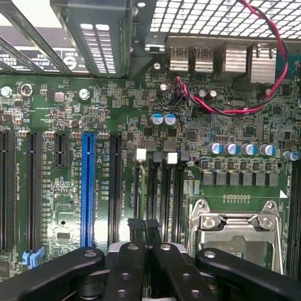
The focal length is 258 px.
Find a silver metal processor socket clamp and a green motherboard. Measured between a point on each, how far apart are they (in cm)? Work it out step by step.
Silver metal processor socket clamp: at (237, 226), depth ≈ 19.6 cm
Green motherboard: at (55, 151), depth ≈ 19.1 cm
Offset across the image ≈ 14.9 cm
Depth offset = 19.6 - 19.1 = 0.5 cm
Straight-line distance = √(offset across the image² + depth offset²) = √(14.9² + 0.5²) = 14.9 cm
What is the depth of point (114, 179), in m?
0.196
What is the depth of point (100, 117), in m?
0.196
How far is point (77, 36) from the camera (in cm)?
11.4
